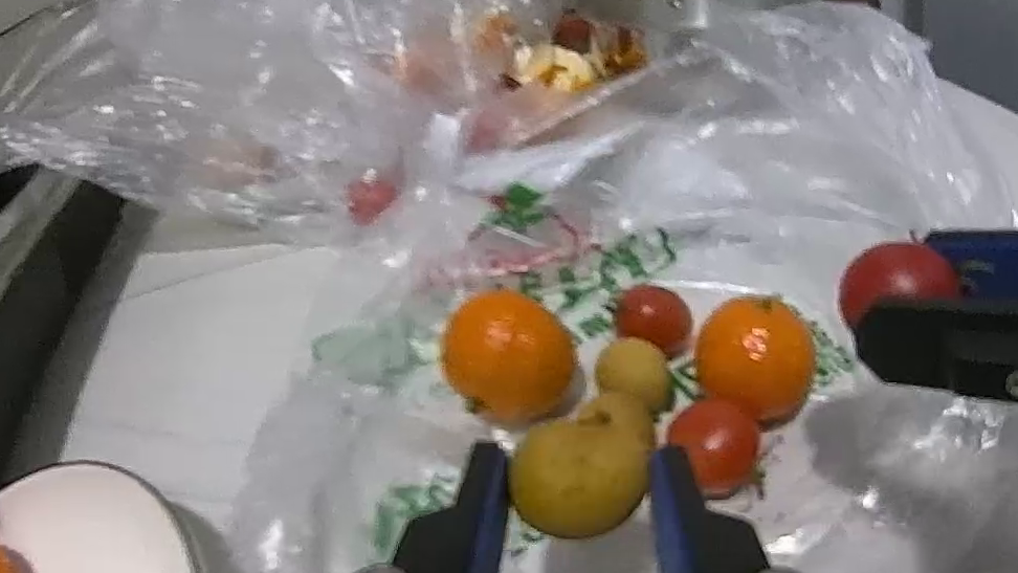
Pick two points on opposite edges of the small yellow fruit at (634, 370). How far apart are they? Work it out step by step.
True size ≈ 2.6 cm
Edge pixels: (600, 355), (673, 388)
Size in the image = √((673 − 600)² + (388 − 355)²) = 80 px
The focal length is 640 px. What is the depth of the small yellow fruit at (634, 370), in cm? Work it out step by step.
Depth = focal length × true size / size in the image = 640 × 2.6 / 80 = 20.8 cm
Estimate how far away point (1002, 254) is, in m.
0.124
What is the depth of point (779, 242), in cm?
26.9
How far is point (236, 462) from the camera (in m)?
0.220
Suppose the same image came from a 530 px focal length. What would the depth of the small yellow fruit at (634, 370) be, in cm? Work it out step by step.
Depth = focal length × true size / size in the image = 530 × 2.6 / 80 = 17.2 cm
